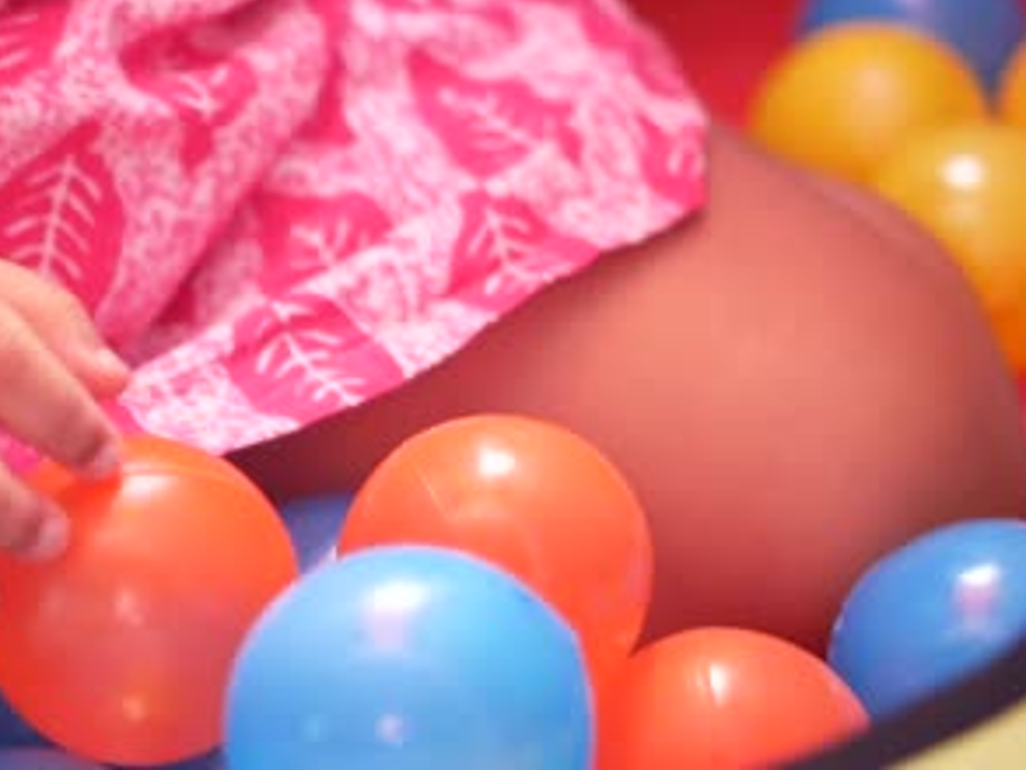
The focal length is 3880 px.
Input: Compute the depth of the surface at 141,526 in camera coordinates. Measure in centimetres. Reply in plain English.
Output: Looking through the camera, the surface at 141,526 is about 72 cm away.
Input: What is the depth separation between the blue plastic ball at pixel 950,607 and the yellow plastic ball at pixel 1010,229, the farther of the two, in centimetres? Reply in plain English.
Output: Along the optical axis, the yellow plastic ball at pixel 1010,229 lies beyond the blue plastic ball at pixel 950,607 by 17 cm.
Input: So how far away from us is the orange plastic ball at pixel 520,519 in this picture, in centimetres? Reply in plain English.
Output: The depth of the orange plastic ball at pixel 520,519 is 73 cm.
Input: How far does the surface at 43,106 lie from the point of view of this shot, in centimetres? Reply in plain English.
Output: In camera coordinates, the surface at 43,106 has a depth of 82 cm.
